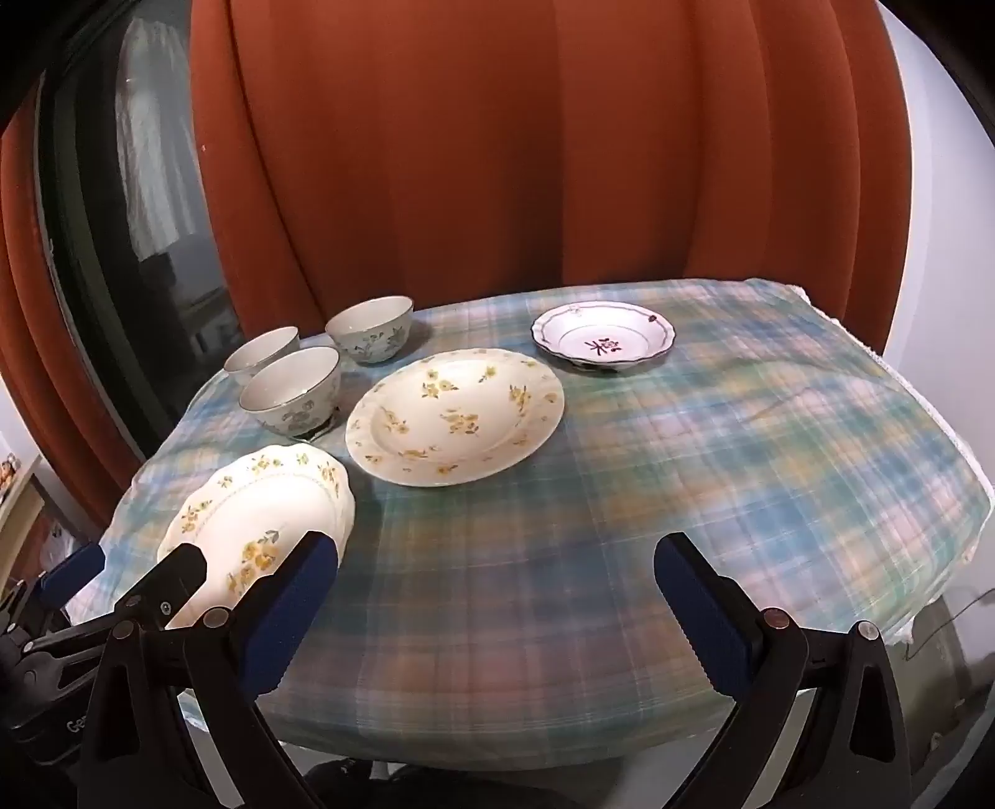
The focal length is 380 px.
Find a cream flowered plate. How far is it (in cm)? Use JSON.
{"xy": [454, 417], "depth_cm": 38.3}
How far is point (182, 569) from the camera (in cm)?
10.7
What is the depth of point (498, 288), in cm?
61.7
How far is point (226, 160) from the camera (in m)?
0.390
